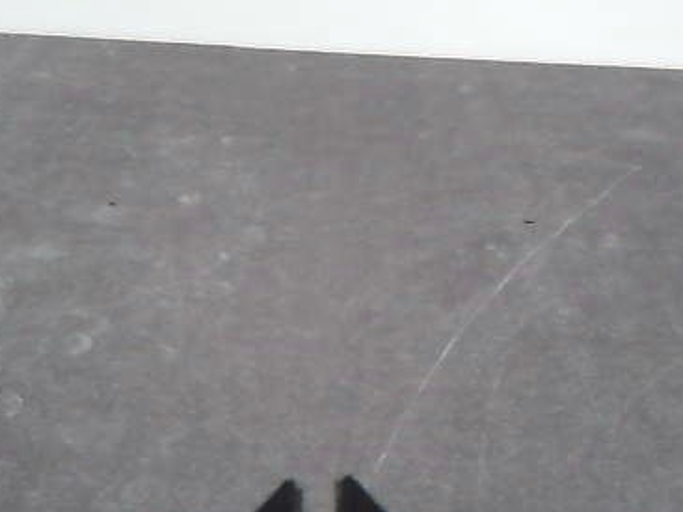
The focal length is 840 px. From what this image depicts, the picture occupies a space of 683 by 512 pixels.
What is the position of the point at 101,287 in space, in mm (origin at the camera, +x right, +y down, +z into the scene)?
(-108, 14, 375)

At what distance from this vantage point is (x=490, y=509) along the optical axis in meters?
0.28

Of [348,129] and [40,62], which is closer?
[348,129]

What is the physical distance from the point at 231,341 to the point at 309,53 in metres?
0.40

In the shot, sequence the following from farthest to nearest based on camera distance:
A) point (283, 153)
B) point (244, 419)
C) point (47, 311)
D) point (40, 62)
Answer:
point (40, 62)
point (283, 153)
point (47, 311)
point (244, 419)

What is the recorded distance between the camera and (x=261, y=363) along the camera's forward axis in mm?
337

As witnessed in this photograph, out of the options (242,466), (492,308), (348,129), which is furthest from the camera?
(348,129)

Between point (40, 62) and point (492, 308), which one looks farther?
point (40, 62)

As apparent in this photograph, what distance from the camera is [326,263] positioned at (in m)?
0.41

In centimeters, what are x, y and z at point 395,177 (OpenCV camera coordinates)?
(3.2, -4.6, 50.4)

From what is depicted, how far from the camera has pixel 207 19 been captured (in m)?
0.68

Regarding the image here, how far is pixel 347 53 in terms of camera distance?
69.9 centimetres

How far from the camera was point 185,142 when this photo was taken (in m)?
0.52

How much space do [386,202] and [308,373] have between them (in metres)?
0.17

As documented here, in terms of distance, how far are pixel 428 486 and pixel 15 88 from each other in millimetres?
434

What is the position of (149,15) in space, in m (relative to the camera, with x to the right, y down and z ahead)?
(-0.151, -0.189, 0.671)

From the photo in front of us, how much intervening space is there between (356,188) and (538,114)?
0.20 meters

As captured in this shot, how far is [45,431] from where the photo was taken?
0.960ft

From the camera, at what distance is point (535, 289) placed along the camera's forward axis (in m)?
0.41

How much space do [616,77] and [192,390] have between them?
520mm

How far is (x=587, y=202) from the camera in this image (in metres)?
0.50

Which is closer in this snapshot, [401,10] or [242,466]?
[242,466]
